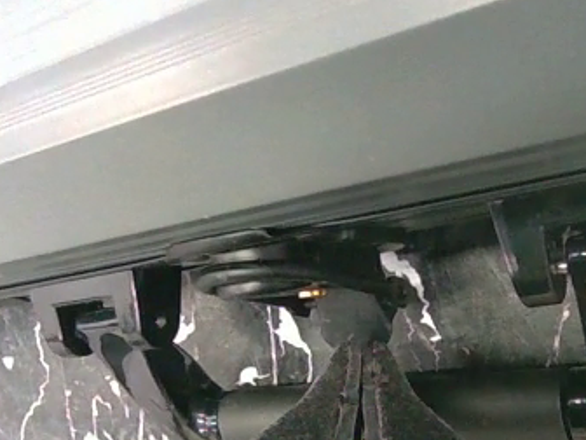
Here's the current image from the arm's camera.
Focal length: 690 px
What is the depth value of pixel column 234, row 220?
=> 9 cm
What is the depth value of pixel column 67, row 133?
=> 9 cm
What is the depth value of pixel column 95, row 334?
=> 17 cm
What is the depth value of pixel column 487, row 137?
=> 7 cm
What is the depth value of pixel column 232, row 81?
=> 7 cm
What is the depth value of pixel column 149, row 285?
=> 16 cm
